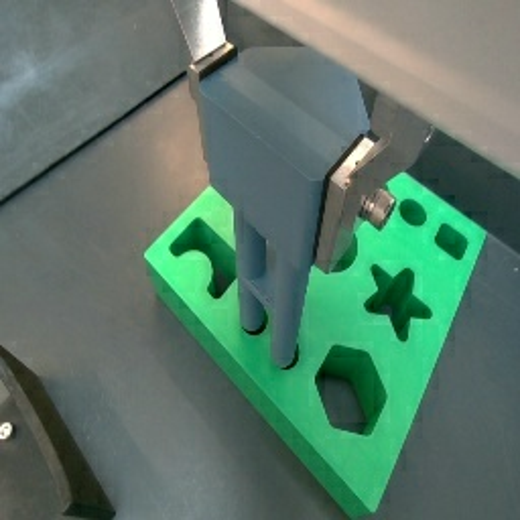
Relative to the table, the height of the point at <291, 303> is thirteen centimetres.
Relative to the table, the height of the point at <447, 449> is zero centimetres.
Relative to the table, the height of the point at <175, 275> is five centimetres.
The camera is twenty-eight centimetres above the table.
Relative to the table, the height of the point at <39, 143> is two centimetres.
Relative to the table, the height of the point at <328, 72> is twenty-one centimetres.
